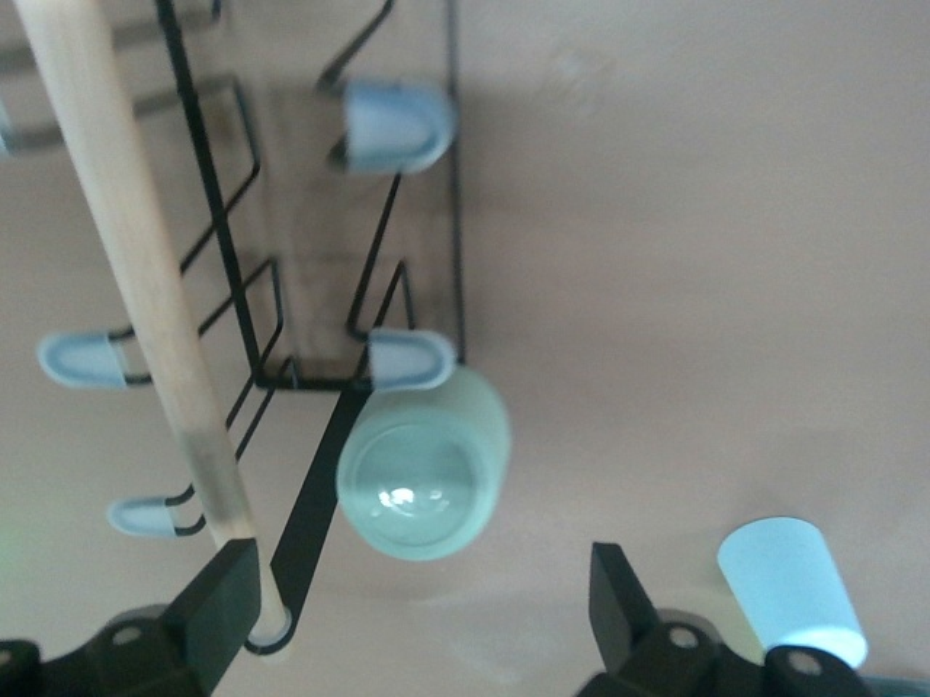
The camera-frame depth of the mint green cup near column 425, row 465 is 20.0 centimeters.
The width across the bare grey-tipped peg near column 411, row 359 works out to 2.6 centimeters.
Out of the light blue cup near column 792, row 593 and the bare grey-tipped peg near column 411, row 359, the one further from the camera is the light blue cup.
